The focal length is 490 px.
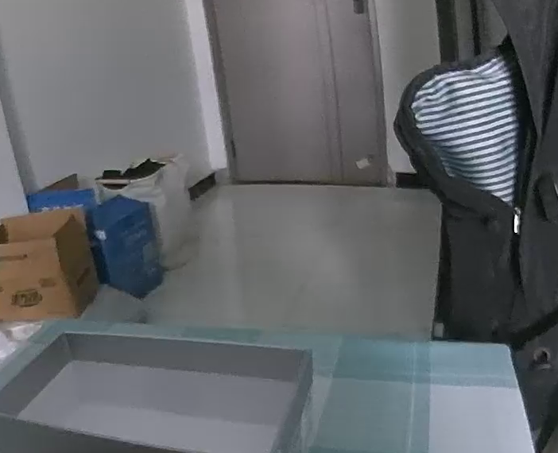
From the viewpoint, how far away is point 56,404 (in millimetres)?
305

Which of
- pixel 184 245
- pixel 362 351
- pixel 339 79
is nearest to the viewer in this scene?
pixel 362 351

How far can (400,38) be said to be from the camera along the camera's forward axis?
7.270 ft

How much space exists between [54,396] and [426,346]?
0.292 m

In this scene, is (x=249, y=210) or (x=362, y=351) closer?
(x=362, y=351)

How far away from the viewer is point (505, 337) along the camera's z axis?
43.4 centimetres

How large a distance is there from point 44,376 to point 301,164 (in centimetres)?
233.9

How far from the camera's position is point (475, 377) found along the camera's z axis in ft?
1.106

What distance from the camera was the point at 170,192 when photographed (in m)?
1.607

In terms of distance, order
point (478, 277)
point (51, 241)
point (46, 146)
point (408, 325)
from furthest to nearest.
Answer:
point (46, 146)
point (408, 325)
point (51, 241)
point (478, 277)

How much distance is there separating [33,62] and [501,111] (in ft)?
4.636

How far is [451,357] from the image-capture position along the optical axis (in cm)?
36.5

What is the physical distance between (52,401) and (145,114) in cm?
186.0

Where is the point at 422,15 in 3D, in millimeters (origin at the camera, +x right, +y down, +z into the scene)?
(698, -1038, 2141)

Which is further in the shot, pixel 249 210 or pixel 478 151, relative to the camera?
pixel 249 210

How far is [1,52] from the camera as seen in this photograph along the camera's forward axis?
48.42 inches

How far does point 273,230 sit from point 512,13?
1.605 meters

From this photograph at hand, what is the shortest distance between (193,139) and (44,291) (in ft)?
4.975

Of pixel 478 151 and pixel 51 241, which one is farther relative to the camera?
pixel 51 241

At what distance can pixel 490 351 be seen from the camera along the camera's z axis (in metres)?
0.367

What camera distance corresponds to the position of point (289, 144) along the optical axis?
2563 mm

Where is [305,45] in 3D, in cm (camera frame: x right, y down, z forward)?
(15.5, -92.1, 236.8)

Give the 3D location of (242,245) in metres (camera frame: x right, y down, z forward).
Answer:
(-0.132, 0.072, 1.802)
